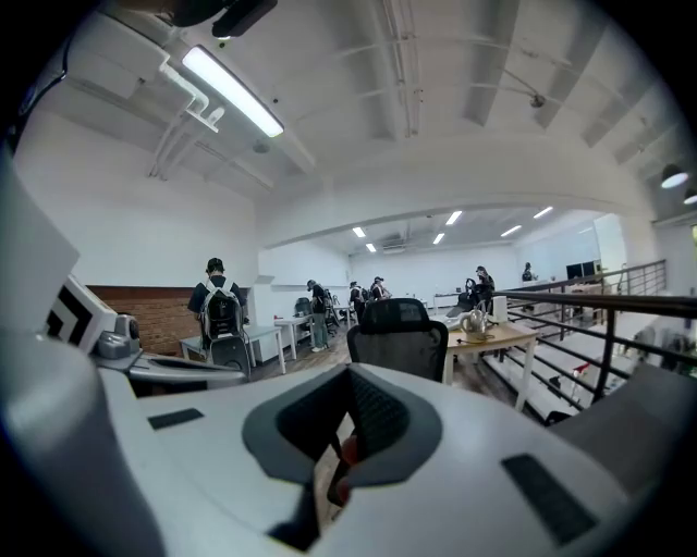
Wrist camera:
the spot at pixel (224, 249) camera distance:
2.10 meters
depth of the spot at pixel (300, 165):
2.09 meters
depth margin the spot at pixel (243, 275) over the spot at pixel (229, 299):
1.05 meters
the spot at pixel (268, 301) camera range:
2.80 meters
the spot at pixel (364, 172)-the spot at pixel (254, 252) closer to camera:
the spot at pixel (364, 172)
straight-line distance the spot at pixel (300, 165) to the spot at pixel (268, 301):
2.32 meters
